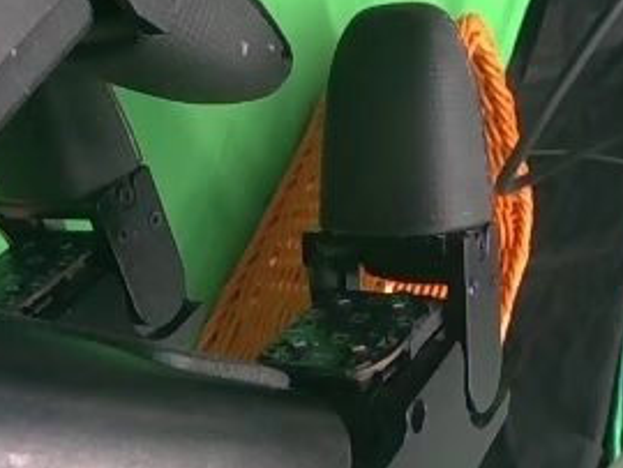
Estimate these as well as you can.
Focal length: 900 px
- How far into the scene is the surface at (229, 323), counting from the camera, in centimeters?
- Around 39.5 centimeters.
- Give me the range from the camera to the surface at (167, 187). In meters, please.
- Around 0.363 meters.
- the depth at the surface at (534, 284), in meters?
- Around 1.035 meters.
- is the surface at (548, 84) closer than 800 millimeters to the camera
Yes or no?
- No.
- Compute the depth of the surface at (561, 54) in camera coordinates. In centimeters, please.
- Around 118.7 centimeters.
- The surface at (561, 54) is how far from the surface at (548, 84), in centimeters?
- Around 5.3 centimeters.
